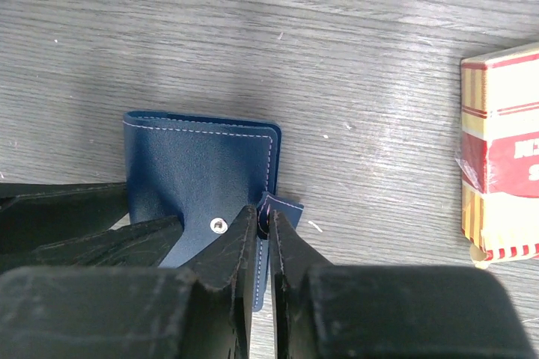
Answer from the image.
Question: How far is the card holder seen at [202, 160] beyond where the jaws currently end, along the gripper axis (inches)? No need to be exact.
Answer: 1 inch or so.

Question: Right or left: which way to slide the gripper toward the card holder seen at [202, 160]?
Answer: Left.

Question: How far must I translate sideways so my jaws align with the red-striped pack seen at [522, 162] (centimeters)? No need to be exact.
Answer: Roughly 11 centimeters right for the red-striped pack seen at [522, 162].

